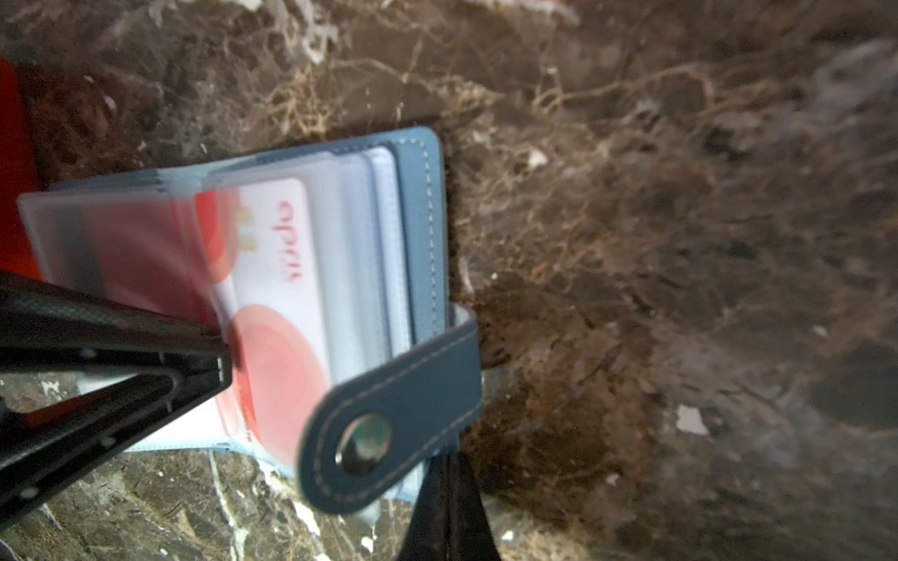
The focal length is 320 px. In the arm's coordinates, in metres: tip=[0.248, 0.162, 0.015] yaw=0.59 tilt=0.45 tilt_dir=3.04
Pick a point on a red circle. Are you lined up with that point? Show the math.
Red circle: pixel (279, 365)
Where the gripper would land: (447, 459)
Offset right in the image ≈ -0.050 m
Offset up in the image ≈ 0.028 m
Image right, in the arm's axes = (cos(yaw), sin(yaw)) = (cos(0.59), sin(0.59)) = (0.831, 0.556)
Image up, in the arm's axes = (-sin(yaw), cos(yaw)) = (-0.556, 0.831)
Move = offset right × image right + offset up × image up = -0.050 × (0.831, 0.556) + 0.028 × (-0.556, 0.831) = (-0.057, -0.005) m
New position = tip + move = (0.248, 0.162) + (-0.057, -0.005) = (0.191, 0.157) m
Distance to move = √((-0.057)² + (-0.005)²) = 0.057 m
Lined up (within 0.02 m)? 0.057 ≥ 0.02, so no
